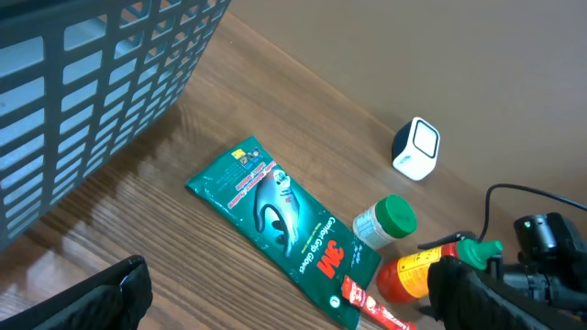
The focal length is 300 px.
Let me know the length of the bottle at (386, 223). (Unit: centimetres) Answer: 9.4 cm
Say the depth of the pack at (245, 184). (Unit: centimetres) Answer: 41.4 cm
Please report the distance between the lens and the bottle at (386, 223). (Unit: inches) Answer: 17.5 in
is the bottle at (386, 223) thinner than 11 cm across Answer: Yep
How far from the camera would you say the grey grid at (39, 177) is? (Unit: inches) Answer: 8.8 in
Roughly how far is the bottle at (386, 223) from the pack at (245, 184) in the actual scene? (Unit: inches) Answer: 8.5 in
